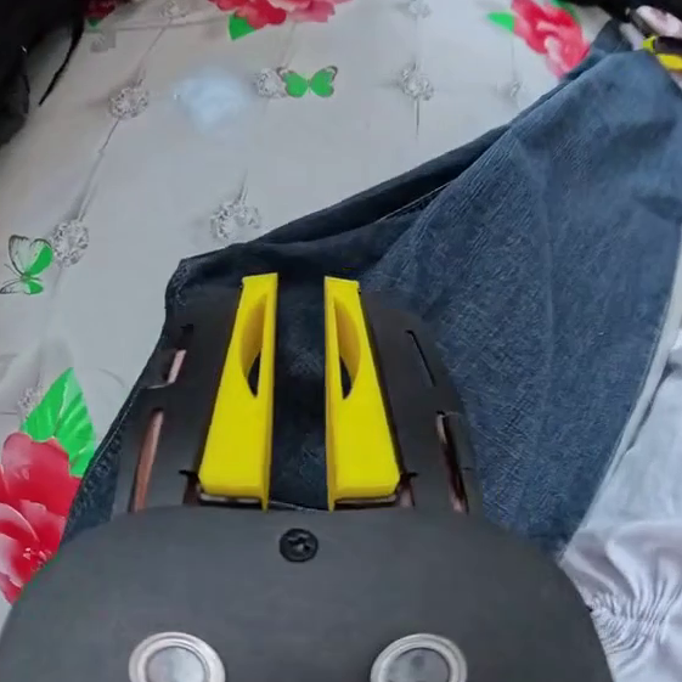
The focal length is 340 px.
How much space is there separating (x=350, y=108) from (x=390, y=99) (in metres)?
0.041

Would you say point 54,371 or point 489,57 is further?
point 489,57

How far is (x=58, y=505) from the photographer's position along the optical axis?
0.641 feet

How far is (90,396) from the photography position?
7.95 inches

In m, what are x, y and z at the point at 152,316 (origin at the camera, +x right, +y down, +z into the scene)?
(-0.128, -0.013, 0.211)

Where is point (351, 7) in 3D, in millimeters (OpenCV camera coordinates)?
(22, -342, 247)

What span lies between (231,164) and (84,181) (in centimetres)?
12.3

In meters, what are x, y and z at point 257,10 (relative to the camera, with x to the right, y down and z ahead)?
(-0.077, -0.323, 0.227)

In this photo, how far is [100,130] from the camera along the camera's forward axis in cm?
20.0

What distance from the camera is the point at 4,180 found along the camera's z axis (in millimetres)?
182

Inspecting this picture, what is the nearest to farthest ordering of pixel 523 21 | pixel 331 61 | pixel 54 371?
pixel 54 371, pixel 331 61, pixel 523 21

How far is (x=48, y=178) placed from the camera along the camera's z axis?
0.629 feet

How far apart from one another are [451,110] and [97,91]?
0.329 meters

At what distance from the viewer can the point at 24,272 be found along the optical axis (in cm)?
19.0

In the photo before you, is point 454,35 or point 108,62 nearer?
point 108,62

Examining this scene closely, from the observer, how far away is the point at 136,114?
20.7cm

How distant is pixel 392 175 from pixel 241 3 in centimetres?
25.1

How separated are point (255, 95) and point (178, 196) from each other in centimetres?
11.0

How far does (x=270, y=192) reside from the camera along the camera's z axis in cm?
22.7

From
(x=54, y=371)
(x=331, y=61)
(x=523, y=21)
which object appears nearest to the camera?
(x=54, y=371)

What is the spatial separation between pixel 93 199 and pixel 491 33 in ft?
1.531

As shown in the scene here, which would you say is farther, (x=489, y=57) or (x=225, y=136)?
(x=489, y=57)

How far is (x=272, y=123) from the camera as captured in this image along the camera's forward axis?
0.229 metres
